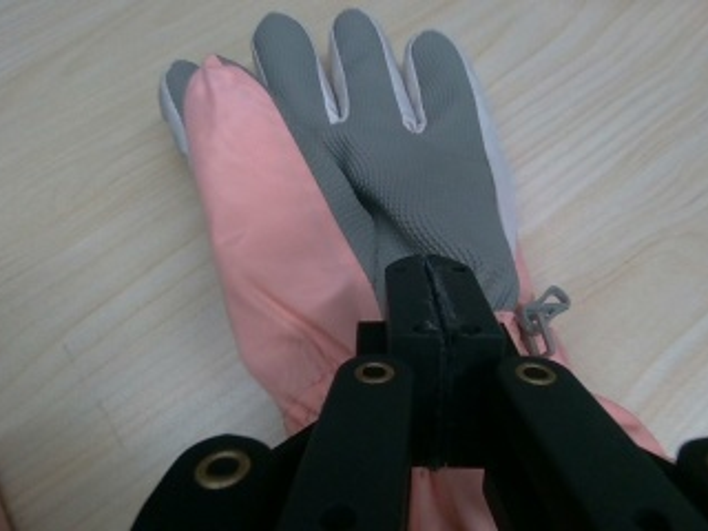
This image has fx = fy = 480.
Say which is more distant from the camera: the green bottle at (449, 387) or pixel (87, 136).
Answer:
Not visible
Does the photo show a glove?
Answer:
Yes
